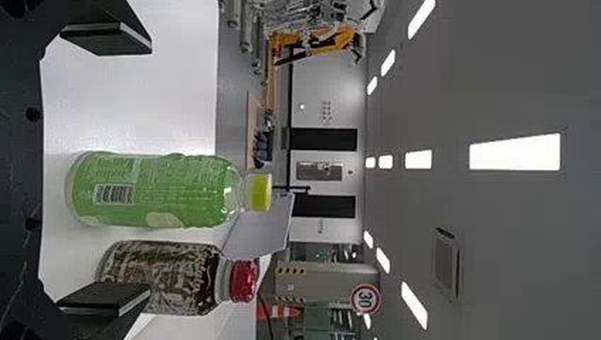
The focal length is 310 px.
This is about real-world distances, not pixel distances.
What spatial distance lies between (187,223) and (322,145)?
6.493 m

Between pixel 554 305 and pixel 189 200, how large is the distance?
7.393 feet

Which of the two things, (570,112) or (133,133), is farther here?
(570,112)

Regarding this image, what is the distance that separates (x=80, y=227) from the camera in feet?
0.760

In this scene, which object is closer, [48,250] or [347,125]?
[48,250]

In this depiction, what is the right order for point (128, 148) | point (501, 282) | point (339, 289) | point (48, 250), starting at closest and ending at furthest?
point (48, 250), point (128, 148), point (501, 282), point (339, 289)

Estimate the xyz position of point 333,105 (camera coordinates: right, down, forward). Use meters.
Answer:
(0.746, -1.440, 7.018)

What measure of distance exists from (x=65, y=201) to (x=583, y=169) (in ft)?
6.865

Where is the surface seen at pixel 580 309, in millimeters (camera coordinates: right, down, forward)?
(1419, 719, 1550)

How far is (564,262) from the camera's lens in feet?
5.396

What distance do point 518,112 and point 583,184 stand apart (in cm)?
74.2

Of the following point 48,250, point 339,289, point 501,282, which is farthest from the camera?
point 339,289

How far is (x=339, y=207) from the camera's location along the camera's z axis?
6.900 m

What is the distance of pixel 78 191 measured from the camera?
0.711 feet

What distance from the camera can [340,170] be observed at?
6956mm

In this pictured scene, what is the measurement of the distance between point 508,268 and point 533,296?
0.887 feet

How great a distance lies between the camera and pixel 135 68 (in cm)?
30.3

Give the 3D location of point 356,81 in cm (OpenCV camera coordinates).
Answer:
(130.6, -205.8, 724.1)

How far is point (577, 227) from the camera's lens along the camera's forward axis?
1.564 metres

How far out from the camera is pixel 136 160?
8.92 inches

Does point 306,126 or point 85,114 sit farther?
point 306,126

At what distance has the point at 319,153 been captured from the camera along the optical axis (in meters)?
6.708

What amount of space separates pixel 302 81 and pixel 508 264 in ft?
17.870
